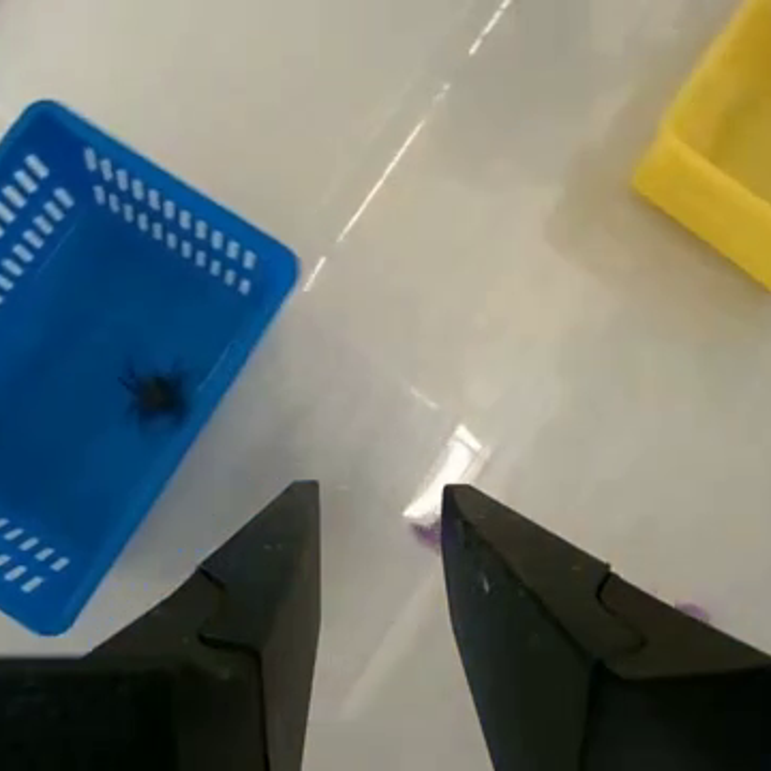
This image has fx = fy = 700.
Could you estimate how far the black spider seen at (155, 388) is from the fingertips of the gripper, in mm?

195 millimeters

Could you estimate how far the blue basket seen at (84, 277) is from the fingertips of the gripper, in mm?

221 millimeters

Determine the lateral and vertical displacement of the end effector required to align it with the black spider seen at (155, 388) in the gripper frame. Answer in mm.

79 millimeters left / 41 millimeters down

